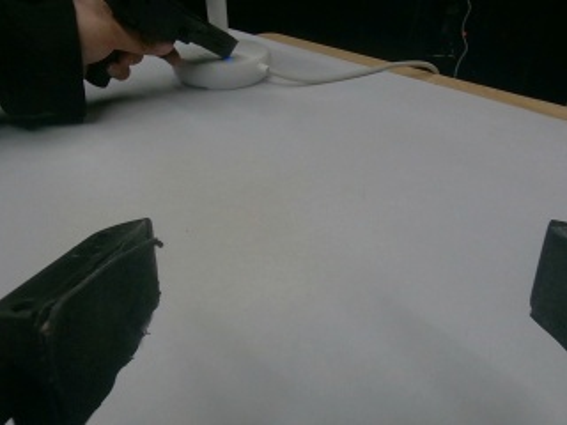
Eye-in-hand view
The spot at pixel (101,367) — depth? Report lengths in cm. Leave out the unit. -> 6.9
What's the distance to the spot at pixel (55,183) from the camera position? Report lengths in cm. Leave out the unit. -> 29.1
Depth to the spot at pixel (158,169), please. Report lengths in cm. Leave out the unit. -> 30.5
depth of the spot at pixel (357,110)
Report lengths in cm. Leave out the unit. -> 38.7
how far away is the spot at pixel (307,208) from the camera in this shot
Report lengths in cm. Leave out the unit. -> 26.2
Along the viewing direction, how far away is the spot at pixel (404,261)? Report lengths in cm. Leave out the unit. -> 22.0
